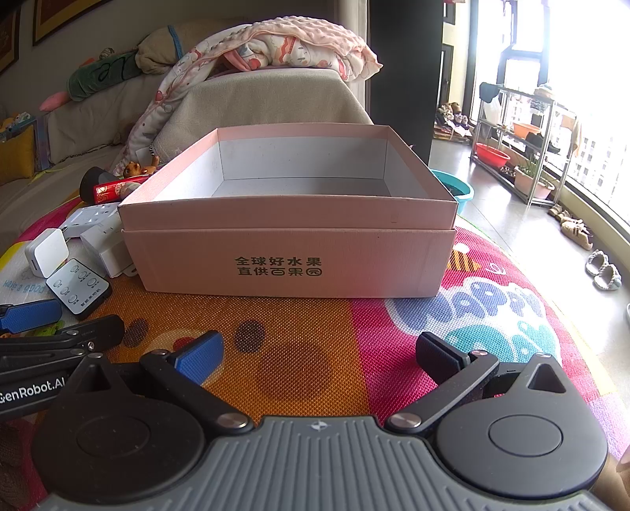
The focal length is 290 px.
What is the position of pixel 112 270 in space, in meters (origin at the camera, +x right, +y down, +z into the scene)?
(-0.160, 0.004, 0.188)

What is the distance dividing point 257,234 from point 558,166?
2.262 metres

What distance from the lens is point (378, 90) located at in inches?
30.90

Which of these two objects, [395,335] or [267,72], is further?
[267,72]

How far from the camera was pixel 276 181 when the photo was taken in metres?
0.319

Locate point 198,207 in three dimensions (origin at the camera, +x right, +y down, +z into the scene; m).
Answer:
(-0.063, -0.030, 0.142)

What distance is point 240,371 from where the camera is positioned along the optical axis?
139mm

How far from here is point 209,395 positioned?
65 millimetres

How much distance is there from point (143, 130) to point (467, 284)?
1.830ft

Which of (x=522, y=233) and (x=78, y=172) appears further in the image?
(x=522, y=233)

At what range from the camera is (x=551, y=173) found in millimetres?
1595

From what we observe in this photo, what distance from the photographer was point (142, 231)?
0.489 feet

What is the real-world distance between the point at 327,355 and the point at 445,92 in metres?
3.757

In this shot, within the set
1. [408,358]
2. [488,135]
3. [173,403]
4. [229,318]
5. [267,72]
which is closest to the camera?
[173,403]

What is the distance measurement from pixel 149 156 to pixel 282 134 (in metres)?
0.299

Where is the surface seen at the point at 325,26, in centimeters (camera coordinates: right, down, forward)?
(1.2, -41.4, 38.5)

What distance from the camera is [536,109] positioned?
159.6cm

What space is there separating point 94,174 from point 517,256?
1511mm

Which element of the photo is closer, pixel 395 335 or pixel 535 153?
pixel 395 335

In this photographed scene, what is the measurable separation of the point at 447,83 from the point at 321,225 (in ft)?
12.235

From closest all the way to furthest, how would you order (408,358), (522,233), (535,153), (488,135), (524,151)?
(408,358) → (522,233) → (535,153) → (524,151) → (488,135)

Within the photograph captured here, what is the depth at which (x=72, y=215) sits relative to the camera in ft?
0.797

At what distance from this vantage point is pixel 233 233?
0.493 feet
